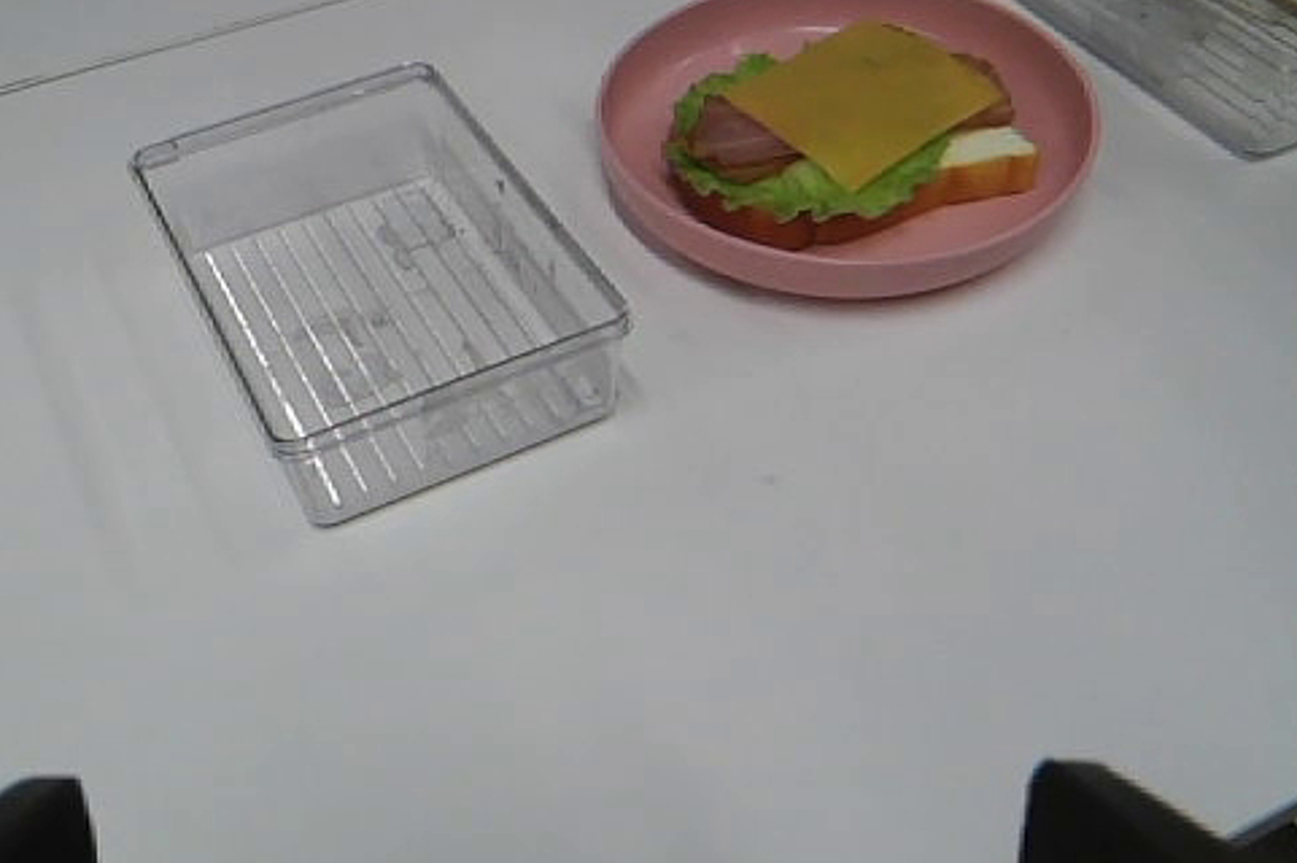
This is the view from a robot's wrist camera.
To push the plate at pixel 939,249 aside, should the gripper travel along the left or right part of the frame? Right
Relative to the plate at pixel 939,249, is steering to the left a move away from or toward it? Away from
